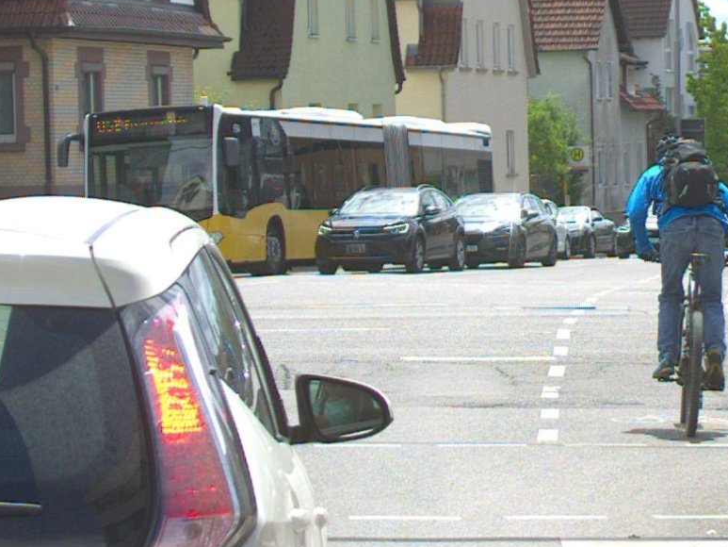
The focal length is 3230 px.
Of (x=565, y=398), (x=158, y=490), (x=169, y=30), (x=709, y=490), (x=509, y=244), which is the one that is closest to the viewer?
(x=158, y=490)

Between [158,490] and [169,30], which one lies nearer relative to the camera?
[158,490]

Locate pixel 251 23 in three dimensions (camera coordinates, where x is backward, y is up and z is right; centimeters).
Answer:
(-7520, 579, -261)

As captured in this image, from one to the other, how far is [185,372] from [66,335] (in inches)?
7.8

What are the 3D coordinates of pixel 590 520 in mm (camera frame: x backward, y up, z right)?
(-14443, -1093, 1015)

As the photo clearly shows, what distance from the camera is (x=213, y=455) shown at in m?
5.10

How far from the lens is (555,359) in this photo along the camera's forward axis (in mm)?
26062

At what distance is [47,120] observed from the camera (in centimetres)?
6259

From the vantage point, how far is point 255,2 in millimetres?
75174

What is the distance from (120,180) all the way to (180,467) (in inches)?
1956

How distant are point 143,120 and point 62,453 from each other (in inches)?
1948

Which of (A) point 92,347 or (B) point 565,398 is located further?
(B) point 565,398

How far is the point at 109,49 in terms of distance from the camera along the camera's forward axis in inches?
2493

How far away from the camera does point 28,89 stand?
62869 millimetres

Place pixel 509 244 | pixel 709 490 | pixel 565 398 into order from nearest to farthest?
pixel 709 490, pixel 565 398, pixel 509 244

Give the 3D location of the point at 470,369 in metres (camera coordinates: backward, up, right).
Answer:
(-25.15, -0.74, 0.83)

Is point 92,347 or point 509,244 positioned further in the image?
point 509,244

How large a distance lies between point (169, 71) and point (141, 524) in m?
61.9

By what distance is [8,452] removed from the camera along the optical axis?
4.92 metres

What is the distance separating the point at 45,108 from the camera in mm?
62569

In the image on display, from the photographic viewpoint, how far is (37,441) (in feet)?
16.5

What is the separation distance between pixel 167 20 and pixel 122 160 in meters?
11.1

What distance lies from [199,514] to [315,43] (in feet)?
230
